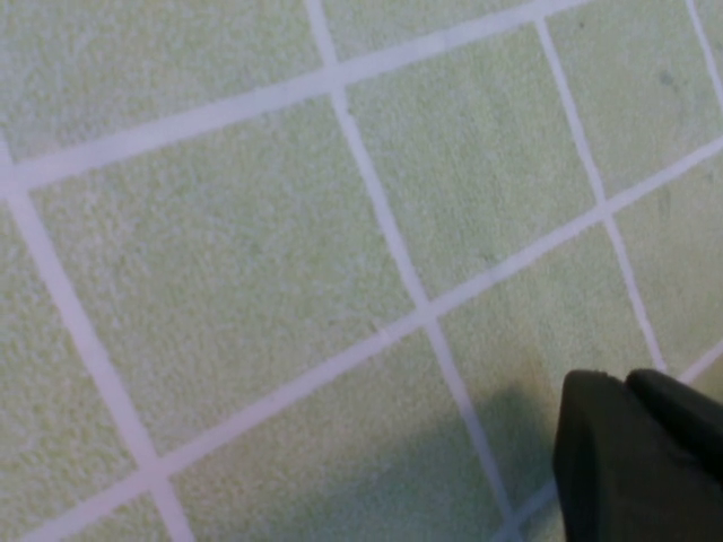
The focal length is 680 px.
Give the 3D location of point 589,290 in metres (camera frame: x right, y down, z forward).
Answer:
(0.043, 0.002, 0.128)

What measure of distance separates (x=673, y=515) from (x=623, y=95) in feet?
0.300

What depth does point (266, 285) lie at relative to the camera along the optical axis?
3.81 inches

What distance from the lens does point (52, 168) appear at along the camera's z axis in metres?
0.085

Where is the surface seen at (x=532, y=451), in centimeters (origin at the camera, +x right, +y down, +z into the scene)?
(3.0, 3.0, 11.9)

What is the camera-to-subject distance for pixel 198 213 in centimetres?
9.3

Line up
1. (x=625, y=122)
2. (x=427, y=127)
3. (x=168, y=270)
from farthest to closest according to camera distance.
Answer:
(x=625, y=122) > (x=427, y=127) > (x=168, y=270)

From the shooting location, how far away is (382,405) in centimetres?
10.4

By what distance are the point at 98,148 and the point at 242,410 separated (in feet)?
0.129

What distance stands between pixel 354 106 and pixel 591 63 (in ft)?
0.180

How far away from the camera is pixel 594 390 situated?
0.111m

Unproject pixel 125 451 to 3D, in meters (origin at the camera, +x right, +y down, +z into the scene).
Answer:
(-0.029, 0.021, 0.086)

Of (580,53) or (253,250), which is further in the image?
(580,53)

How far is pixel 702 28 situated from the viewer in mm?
151

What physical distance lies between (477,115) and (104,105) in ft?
0.200

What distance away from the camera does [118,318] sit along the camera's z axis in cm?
8.7

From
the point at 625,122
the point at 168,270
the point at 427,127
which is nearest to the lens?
the point at 168,270

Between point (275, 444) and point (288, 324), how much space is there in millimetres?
17

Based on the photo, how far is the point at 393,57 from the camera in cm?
11.0

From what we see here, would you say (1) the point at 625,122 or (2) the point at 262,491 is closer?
(2) the point at 262,491

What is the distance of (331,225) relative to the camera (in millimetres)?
103

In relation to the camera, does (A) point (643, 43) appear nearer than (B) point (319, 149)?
No
